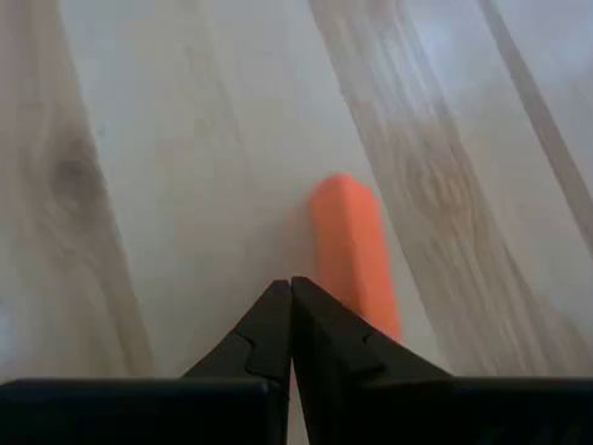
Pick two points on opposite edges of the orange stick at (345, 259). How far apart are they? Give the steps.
Real size ~ 2.2 cm
Opposite edges: (316, 264), (387, 254)
Apparent size = sqrt((387 - 316)**2 + (264 - 254)**2) = 72 px
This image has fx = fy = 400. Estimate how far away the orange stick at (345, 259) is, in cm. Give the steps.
Distance = focal length * real size / apparent size = 400 * 2.2 / 72 = 12.2 cm
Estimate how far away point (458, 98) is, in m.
0.165
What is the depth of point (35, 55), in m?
0.114
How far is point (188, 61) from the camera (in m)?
0.130
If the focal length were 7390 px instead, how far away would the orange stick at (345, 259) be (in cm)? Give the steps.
Distance = focal length * real size / apparent size = 7390 * 2.2 / 72 = 225.8 cm
